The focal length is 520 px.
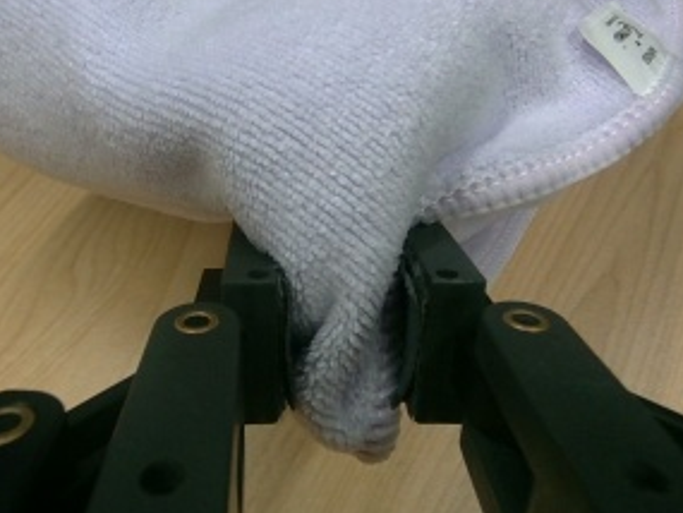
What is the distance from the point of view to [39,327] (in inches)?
6.64

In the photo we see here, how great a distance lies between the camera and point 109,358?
0.163m

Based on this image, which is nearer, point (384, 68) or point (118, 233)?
point (384, 68)

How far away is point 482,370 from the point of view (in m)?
0.077

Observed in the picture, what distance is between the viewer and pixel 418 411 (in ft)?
0.292

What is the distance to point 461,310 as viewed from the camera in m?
0.082

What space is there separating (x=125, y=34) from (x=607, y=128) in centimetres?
10.1

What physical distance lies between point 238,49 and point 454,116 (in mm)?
41

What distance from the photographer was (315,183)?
0.283 feet

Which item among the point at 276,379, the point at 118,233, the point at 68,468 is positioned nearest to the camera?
the point at 68,468

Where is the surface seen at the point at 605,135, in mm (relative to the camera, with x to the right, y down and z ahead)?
(55, -25, 114)

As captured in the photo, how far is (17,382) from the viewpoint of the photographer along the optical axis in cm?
15.8

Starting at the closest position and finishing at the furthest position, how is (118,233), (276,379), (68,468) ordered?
(68,468) → (276,379) → (118,233)

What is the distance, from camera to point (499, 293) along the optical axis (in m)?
0.177

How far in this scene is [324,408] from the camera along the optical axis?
9.0 cm

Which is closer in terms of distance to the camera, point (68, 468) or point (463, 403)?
point (68, 468)

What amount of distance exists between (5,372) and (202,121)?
127mm

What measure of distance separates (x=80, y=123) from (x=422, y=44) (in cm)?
6.7

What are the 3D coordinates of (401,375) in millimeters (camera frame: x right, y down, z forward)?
(10, 20, 92)

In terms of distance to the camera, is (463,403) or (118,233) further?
(118,233)

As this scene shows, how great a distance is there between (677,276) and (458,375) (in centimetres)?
13.2

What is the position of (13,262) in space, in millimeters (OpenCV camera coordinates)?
(-122, 2, 182)

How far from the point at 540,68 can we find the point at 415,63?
0.037 meters
